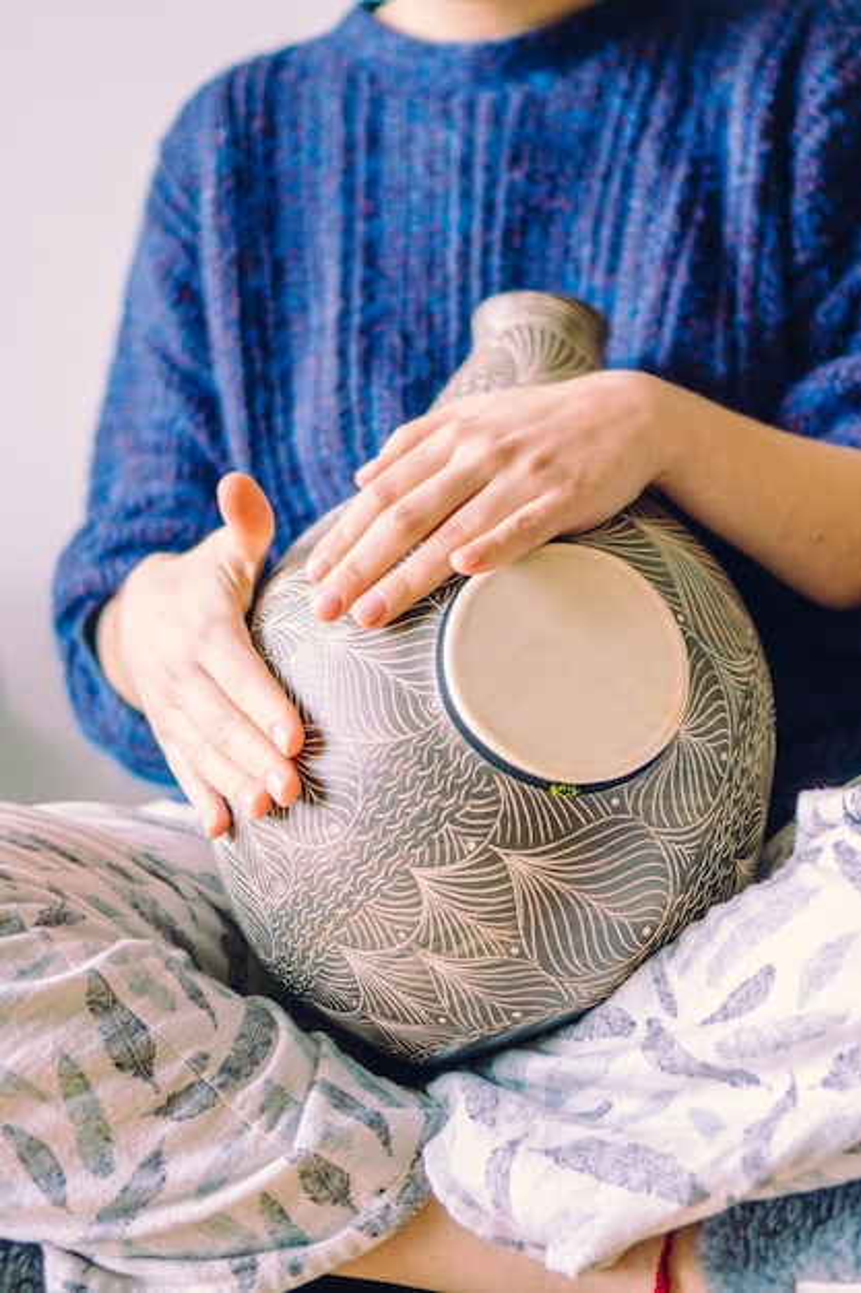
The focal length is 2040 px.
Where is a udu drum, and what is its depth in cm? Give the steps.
Pixel: (506, 765)
Opposite edges: (376, 1044), (599, 325)
Size in pixels = sqrt((599 - 376)^2 + (1044 - 325)^2) = 753 px
Physical size ≈ 35.0 cm
Distance = focal length * physical size / size in pixels = 2040 * 35.0 / 753 = 94.8 cm
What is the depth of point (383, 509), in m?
1.004
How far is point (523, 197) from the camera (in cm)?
126.3
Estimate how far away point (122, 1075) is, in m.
0.946
